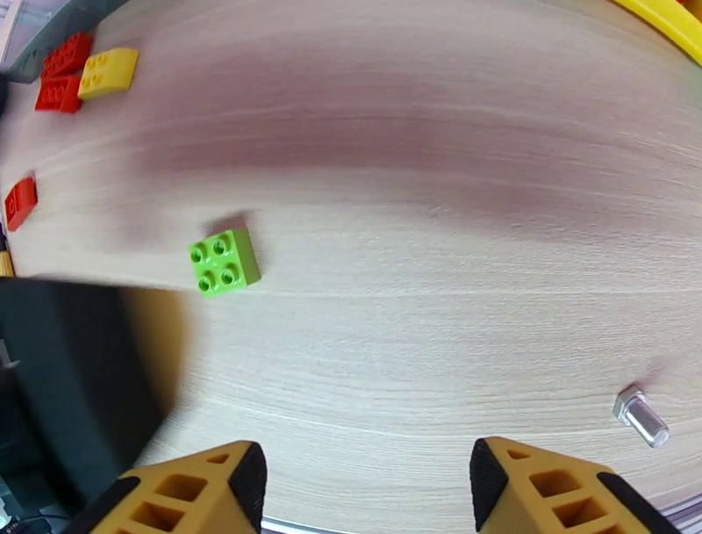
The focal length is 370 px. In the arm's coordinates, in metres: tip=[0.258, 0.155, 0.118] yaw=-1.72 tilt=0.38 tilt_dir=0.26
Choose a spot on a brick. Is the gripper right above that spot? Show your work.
Brick: at (225, 262)
Going straight down, the gripper lands at: (397, 339)
Error right in the picture ~ -0.091 m
Error up in the picture ~ 0.044 m
Picture right, in the arm's axes = (cos(yaw), sin(yaw)) = (cos(-1.72), sin(-1.72)) = (-0.149, -0.989)
Picture up, in the arm's axes = (-sin(yaw), cos(yaw)) = (0.989, -0.149)
Move = error right * picture right + error up * picture up = -0.091 * (-0.149, -0.989) + 0.044 * (0.989, -0.149) = (0.057, 0.083) m
New position = tip + move = (0.258, 0.155) + (0.057, 0.083) = (0.315, 0.238) m
Length of the move = sqrt(0.057**2 + 0.083**2) = 0.101 m
Lined up (within 0.02 m)? 0.101 >= 0.02, so no
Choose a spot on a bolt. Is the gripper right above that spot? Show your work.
Bolt: at (641, 419)
Going straight down, the gripper lands at: (397, 339)
Error right in the picture ~ 0.154 m
Error up in the picture ~ -0.047 m
Picture right, in the arm's axes = (cos(yaw), sin(yaw)) = (cos(-1.72), sin(-1.72)) = (-0.149, -0.989)
Picture up, in the arm's axes = (-sin(yaw), cos(yaw)) = (0.989, -0.149)
Move = error right * picture right + error up * picture up = 0.154 * (-0.149, -0.989) + (-0.047) * (0.989, -0.149) = (-0.069, -0.145) m
New position = tip + move = (0.258, 0.155) + (-0.069, -0.145) = (0.189, 0.010) m
Length of the move = sqrt((-0.069)**2 + (-0.145)**2) = 0.161 m
Lined up (within 0.02 m)? 0.161 >= 0.02, so no
